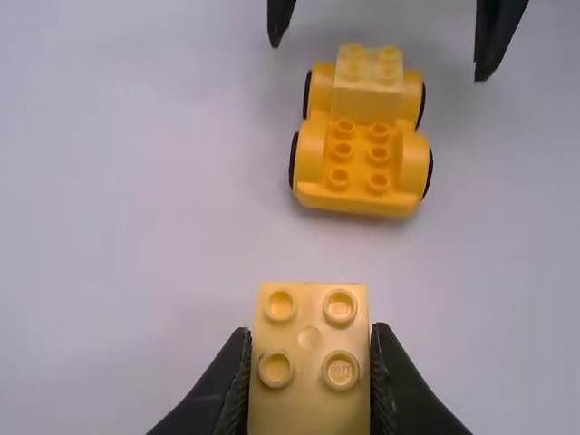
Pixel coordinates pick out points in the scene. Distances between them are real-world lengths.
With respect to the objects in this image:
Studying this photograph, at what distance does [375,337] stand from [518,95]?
0.682 ft

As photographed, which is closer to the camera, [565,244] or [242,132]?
[565,244]

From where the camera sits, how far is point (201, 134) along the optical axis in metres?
0.195

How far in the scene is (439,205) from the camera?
6.70 inches

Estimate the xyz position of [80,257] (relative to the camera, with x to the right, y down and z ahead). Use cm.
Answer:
(-9.4, 1.6, 15.2)

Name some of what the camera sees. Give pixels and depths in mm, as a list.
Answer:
- unplaced brick (309, 399): 82 mm

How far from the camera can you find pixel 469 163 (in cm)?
18.6

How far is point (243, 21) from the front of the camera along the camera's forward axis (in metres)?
0.263

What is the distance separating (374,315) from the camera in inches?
5.47

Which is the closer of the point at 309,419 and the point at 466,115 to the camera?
the point at 309,419

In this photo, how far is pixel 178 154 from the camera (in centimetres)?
18.7

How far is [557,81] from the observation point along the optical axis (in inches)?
8.96

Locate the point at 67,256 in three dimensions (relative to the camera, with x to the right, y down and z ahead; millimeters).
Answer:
(-100, 16, 152)

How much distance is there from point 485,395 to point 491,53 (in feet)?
0.450

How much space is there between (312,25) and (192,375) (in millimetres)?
247

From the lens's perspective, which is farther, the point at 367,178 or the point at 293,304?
the point at 367,178

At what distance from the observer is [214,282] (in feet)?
0.480

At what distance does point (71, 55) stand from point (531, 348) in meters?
0.307
